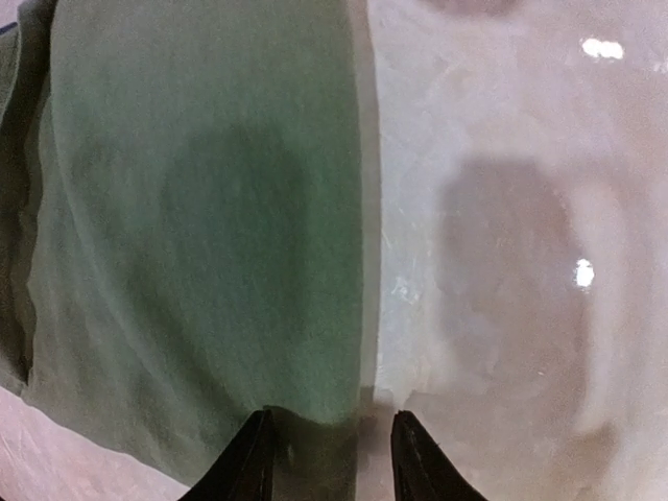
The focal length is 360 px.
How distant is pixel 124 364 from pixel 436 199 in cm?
12.5

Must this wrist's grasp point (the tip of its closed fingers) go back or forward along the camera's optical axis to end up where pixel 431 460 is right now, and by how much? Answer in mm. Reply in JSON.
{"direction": "back", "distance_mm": 27}

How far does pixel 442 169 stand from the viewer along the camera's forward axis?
99 mm

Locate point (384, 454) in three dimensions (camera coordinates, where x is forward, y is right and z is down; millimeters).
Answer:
(102, 17, 69)

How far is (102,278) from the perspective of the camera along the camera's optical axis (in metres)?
0.114

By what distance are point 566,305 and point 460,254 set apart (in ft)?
0.123

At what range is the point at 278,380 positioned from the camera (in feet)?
0.336

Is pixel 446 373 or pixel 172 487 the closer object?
pixel 446 373

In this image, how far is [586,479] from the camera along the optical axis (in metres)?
0.085

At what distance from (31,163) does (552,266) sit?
0.721 feet

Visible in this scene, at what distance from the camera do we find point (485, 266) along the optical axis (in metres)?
0.096

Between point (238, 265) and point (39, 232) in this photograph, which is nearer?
point (238, 265)

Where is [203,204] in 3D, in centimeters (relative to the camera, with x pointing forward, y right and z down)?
(10.8, -4.1, -1.3)

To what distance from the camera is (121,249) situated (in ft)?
0.369

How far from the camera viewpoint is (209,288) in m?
0.107

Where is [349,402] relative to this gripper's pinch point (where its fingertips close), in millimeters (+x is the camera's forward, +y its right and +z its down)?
(10, 5, -4)

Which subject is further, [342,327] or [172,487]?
[172,487]

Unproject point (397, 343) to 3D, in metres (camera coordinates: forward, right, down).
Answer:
(0.102, 0.020, 0.029)

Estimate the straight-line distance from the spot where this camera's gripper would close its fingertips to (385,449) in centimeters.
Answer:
2.4

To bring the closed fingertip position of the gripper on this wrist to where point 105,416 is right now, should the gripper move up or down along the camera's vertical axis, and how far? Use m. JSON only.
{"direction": "down", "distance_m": 0.021}

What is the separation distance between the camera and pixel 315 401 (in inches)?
3.98

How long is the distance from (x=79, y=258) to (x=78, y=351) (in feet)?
0.130

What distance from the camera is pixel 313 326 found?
0.102 meters

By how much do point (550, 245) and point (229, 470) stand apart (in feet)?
0.336
